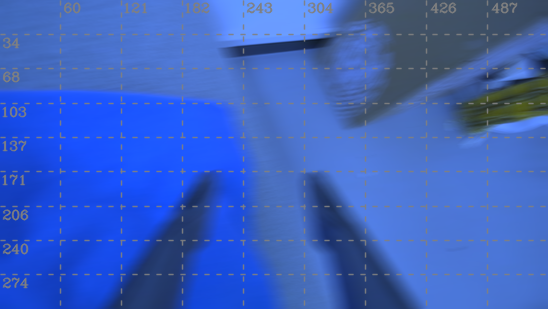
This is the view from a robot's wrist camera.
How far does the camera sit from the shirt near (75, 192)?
around 12.1 cm
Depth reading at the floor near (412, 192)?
around 68.6 cm
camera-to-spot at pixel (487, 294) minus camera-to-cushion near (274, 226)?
around 50.1 cm
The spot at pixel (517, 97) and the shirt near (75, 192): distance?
around 118.6 cm
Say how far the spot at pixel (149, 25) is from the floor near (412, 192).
around 73.6 cm
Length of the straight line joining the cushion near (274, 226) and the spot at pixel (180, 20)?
around 18.8 cm
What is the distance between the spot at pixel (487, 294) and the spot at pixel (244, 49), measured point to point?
around 96.5 cm
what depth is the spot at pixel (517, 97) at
around 80.8 cm
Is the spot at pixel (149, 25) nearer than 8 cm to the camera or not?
nope
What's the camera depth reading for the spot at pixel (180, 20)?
around 19.1 cm
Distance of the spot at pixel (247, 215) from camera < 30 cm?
yep
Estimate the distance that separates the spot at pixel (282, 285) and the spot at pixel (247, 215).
around 5.6 cm
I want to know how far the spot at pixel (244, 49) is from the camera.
around 58.2 cm
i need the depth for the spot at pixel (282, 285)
around 17.4 cm
